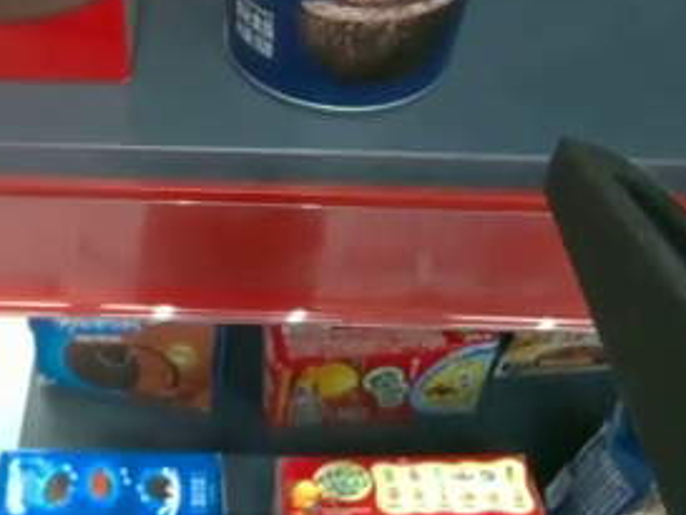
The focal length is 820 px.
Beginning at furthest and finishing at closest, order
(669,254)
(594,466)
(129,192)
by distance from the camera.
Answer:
(594,466) → (129,192) → (669,254)

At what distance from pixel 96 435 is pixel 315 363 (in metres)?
0.163

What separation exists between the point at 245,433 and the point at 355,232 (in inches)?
15.39

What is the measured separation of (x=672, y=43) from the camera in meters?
0.264

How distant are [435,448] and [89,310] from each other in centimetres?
42.7

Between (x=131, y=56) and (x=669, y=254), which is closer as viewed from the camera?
(x=669, y=254)

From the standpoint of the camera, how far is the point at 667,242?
115mm

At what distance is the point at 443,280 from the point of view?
0.766 feet

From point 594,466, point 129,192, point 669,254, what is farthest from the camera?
point 594,466

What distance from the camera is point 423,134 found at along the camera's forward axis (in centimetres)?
22.7

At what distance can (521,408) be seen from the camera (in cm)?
63.6

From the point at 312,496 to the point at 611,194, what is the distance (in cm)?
40.4

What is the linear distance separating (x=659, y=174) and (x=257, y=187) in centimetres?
10.5

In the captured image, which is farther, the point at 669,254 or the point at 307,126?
the point at 307,126

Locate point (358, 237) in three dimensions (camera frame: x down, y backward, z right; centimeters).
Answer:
(-0.6, -22.5, 0.3)

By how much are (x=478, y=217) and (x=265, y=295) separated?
0.060 m

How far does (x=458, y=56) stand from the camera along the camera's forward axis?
249mm

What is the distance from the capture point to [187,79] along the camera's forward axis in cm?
22.8

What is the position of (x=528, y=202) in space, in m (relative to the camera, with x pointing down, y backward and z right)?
(-0.015, -0.229, 0.047)

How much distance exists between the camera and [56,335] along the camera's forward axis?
1.822ft

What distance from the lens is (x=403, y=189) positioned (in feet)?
0.735

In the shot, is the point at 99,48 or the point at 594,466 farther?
the point at 594,466

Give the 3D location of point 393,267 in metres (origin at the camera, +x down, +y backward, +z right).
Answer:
(0.002, -0.230, 0.013)
